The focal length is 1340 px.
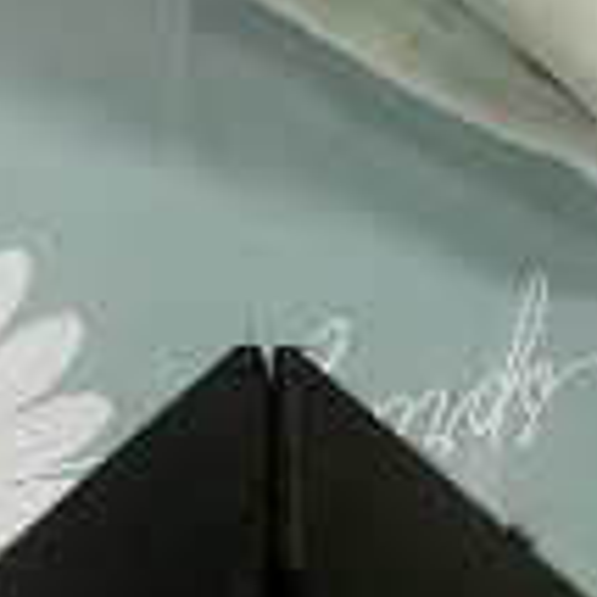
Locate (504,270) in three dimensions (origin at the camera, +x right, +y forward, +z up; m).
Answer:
(0.053, 0.345, 0.007)

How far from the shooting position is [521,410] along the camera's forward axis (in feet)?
1.166

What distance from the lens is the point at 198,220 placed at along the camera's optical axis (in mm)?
295

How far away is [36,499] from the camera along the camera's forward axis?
28.3 cm

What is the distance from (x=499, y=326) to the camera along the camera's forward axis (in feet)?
1.139

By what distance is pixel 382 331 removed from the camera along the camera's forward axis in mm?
327

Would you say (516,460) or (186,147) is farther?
(516,460)

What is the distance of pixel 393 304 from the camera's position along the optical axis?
12.88 inches

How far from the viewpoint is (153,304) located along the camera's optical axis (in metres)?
0.292

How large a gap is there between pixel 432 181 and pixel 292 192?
0.133 feet

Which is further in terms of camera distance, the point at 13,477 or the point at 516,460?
the point at 516,460

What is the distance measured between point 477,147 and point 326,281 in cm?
5.4

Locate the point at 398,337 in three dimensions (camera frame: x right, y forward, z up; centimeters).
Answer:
(2.5, 33.0, -0.9)

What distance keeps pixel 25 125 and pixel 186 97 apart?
0.037m

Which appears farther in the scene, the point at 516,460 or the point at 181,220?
the point at 516,460

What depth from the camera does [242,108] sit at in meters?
0.297

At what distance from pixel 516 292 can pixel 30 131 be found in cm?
13.9

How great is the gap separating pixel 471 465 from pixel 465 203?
68 millimetres

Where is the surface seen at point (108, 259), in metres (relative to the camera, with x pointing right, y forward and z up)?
(-0.040, 0.284, 0.008)

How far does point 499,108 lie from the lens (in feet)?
1.105

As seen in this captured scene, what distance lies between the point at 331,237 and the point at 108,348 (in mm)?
61
